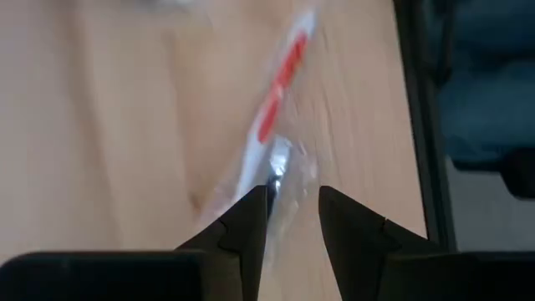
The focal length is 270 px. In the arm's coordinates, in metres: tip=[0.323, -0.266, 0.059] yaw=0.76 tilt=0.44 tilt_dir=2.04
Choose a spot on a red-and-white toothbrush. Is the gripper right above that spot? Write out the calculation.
Red-and-white toothbrush: at (272, 113)
Where the gripper would land: (274, 191)
Error right in the image ≈ -0.003 m
Error up in the image ≈ 0.047 m
Image right, in the arm's axes = (cos(yaw), sin(yaw)) = (cos(0.76), sin(0.76)) = (0.725, 0.689)
Image up, in the arm's axes = (-sin(yaw), cos(yaw)) = (-0.689, 0.725)
Move = error right * image right + error up * image up = -0.003 * (0.725, 0.689) + 0.047 * (-0.689, 0.725) = (-0.035, 0.032) m
Target = tip + move = (0.323, -0.266) + (-0.035, 0.032) = (0.288, -0.234) m
Length of the move = sqrt((-0.035)^2 + 0.032^2) = 0.047 m
Lined up (within 0.02 m)? 0.047 >= 0.02, so no
